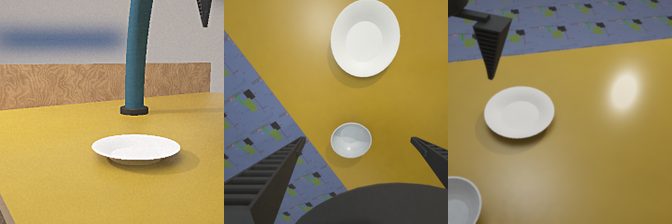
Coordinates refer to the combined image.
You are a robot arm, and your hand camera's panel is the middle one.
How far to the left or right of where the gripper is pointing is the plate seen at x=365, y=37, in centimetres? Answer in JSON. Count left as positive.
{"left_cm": -3.7}
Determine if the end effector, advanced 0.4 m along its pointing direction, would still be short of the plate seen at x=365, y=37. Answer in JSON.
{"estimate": false}
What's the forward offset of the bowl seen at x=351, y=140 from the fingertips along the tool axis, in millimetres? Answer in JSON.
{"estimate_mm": 208}
